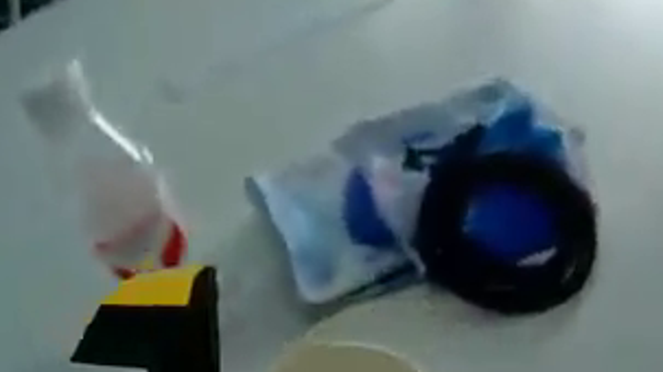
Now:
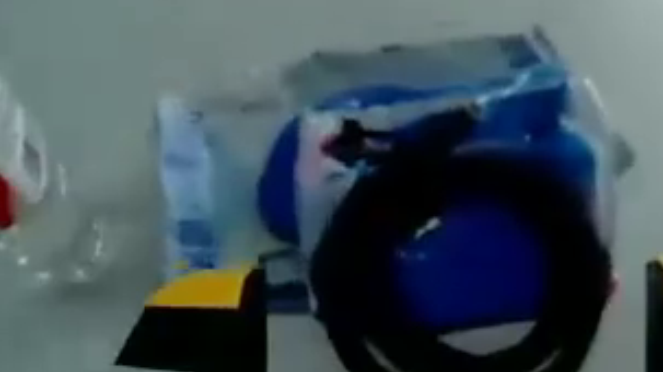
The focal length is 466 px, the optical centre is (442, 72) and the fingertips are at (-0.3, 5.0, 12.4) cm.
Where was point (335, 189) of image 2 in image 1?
[418, 188]
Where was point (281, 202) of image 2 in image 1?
[365, 222]
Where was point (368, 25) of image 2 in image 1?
[372, 103]
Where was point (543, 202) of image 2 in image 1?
[537, 171]
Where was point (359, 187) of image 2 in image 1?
[430, 184]
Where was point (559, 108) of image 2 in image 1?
[529, 118]
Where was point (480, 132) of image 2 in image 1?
[487, 141]
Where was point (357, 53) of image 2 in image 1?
[385, 117]
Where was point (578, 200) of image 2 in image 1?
[558, 163]
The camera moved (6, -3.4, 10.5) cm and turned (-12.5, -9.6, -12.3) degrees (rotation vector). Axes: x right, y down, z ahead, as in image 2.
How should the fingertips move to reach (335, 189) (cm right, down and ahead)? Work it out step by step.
Same point in image 1: (418, 188)
Lens distortion: small
With the camera's turn undone = (418, 188) rotated by (12.5, 9.6, 12.3) degrees = (483, 85)
Disparity in x = 483 − 335 = 148 px
Pixels from centre = 483 − 442 = 41 px
Depth = (focal length × move right − pixels from centre × move ahead) / disparity = (466 × 6 − 41 × 10.5) / 148 = (2796 − 430.5) / 148 = 2365.5 / 148 = 16.0 cm
Right of the camera ≈ -3.8 cm
Down from the camera ≈ 4.2 cm
From the fingertips = (right, down, depth) − fingertips = (-3.8, 4.2, 16.0) − (-0.3, 5.0, 12.4) = (-3.5, -0.8, 3.6) cm
Would closing now pinch that exact spot? no
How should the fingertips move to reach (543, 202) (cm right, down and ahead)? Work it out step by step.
Same point in image 1: (537, 171)
Lens distortion: small
With the camera's turn undone = (537, 171) rotated by (12.5, 9.6, 12.3) degrees = (605, 97)
Disparity in y = 97 − 202 = -105 px
Pixels from centre = 97 − 72 = 25 px
Depth = (focal length × move down − pixels from centre × move ahead) / disparity = (466 × (-3.4) − 25 × 10.5) / (-105) = (-1584.4 − 262.5) / (-105) = -1846.9 / (-105) = 17.6 cm
Right of the camera ≈ 4.0 cm
Down from the camera ≈ 5.1 cm
From the fingertips = (right, down, depth) − fingertips = (4.0, 5.1, 17.6) − (-0.3, 5.0, 12.4) = (4.3, 0.1, 5.2) cm
Would closing now pinch that exact spot? no
